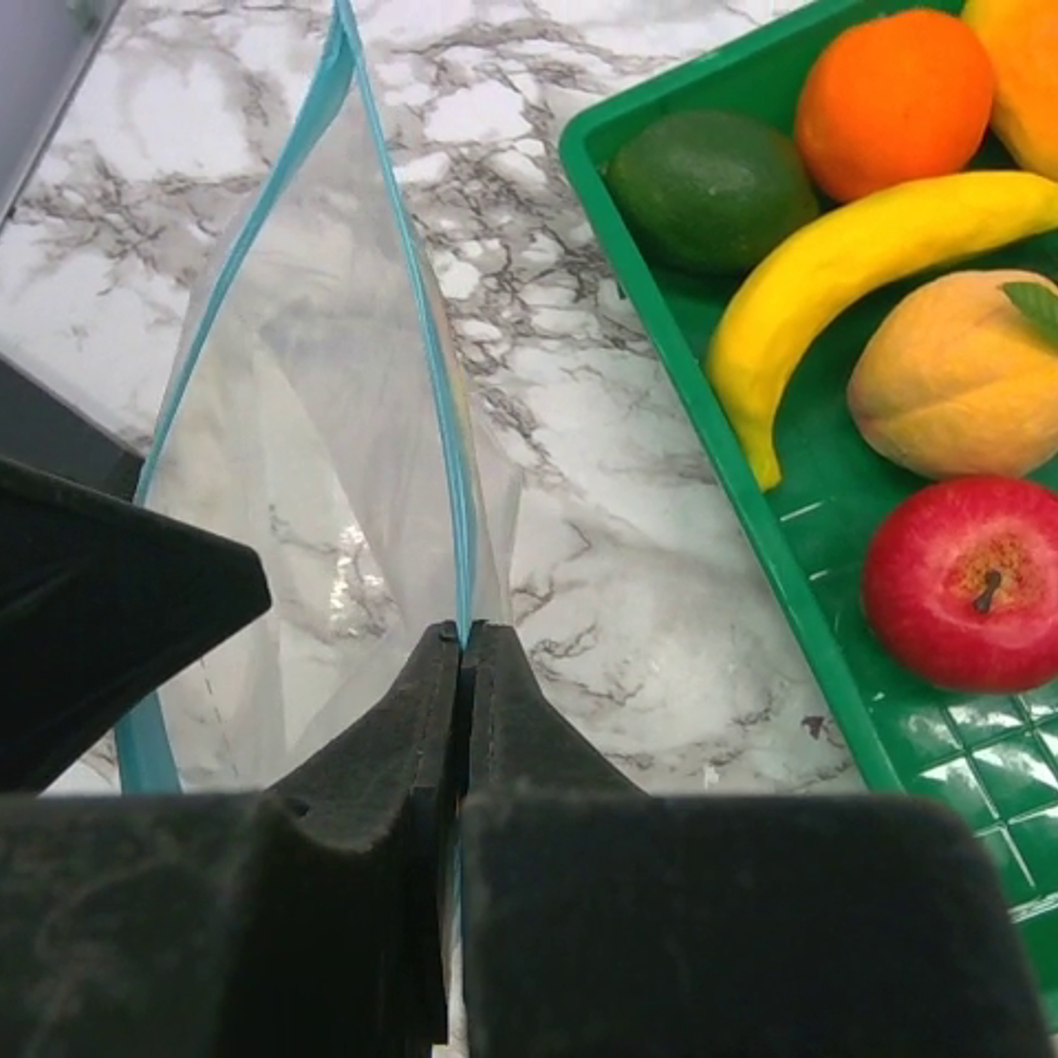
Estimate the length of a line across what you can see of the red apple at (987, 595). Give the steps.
Actual size ≈ 7.1 cm
Edge pixels: (987, 477), (987, 691)
Size in pixels = 691 - 477 = 214 px
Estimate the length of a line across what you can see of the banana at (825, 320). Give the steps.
Actual size ≈ 13.1 cm
Edge pixels: (725, 412), (989, 172)
Size in pixels = sqrt((989 - 725)^2 + (412 - 172)^2) = 357 px
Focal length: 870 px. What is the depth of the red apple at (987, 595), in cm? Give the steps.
Depth = focal length * actual size / size in pixels = 870 * 7.1 / 214 = 28.9 cm
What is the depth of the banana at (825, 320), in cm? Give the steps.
Depth = focal length * actual size / size in pixels = 870 * 13.1 / 357 = 31.9 cm
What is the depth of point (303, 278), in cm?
45.6
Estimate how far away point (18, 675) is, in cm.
11.9
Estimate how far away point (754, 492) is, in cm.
30.8
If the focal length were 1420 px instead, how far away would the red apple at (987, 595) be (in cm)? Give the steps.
Depth = focal length * actual size / size in pixels = 1420 * 7.1 / 214 = 47.1 cm
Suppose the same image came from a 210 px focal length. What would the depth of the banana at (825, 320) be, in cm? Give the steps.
Depth = focal length * actual size / size in pixels = 210 * 13.1 / 357 = 7.7 cm
